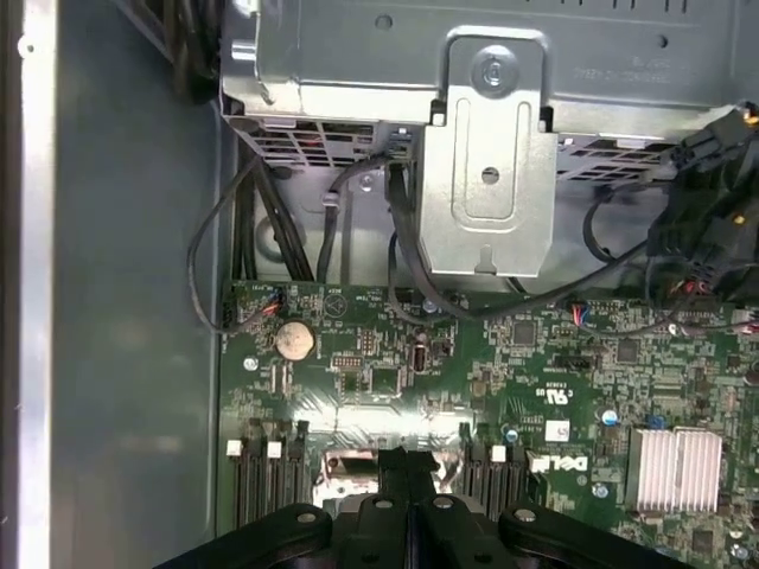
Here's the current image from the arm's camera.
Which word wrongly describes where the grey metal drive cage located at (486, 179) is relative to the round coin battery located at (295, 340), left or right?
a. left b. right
a
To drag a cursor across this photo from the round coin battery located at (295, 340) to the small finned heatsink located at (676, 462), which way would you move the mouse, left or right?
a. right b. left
a
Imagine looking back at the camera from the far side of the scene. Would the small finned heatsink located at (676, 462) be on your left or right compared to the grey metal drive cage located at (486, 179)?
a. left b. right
a
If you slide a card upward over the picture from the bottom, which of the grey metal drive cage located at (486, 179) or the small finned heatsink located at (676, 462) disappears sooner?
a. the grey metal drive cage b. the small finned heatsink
b
